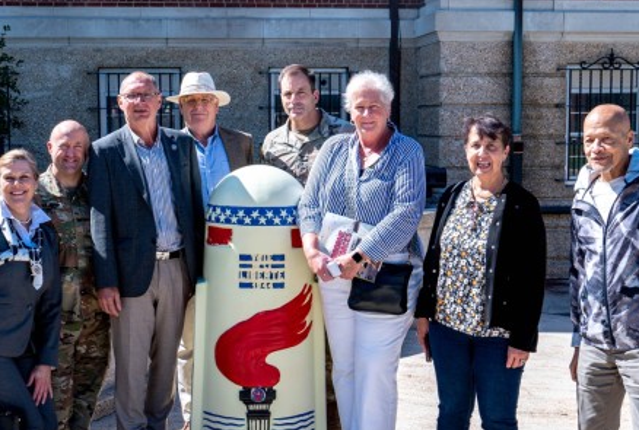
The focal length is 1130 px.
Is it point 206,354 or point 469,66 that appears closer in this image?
point 206,354

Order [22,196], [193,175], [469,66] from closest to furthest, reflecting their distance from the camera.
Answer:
[22,196] < [193,175] < [469,66]

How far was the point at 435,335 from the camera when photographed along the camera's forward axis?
5367 mm

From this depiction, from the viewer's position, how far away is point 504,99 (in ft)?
46.0

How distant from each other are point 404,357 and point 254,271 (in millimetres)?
3639

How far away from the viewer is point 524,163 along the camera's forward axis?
14241 millimetres

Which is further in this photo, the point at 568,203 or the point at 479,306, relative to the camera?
the point at 568,203

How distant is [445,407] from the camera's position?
5.41 meters

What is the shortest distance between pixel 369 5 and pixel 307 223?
30.9 feet

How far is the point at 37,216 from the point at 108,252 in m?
0.52

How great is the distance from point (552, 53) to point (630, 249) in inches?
380

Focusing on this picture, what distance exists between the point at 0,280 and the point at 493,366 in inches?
89.5

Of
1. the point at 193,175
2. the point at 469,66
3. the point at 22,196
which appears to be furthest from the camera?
the point at 469,66

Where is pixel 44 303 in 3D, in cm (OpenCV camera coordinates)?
(-127, 41, 517)

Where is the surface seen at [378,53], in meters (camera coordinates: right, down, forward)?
(0.76, -2.08, 14.64)

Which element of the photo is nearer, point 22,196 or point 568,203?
point 22,196

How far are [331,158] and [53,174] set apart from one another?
1412mm

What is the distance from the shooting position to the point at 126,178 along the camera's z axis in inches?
222

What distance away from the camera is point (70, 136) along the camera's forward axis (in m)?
5.57

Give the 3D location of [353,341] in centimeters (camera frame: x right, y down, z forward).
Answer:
(17, 63, 562)

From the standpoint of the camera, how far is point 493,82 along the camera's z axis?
13.9 m

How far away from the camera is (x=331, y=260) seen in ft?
17.9

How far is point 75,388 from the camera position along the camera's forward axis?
5.76 meters
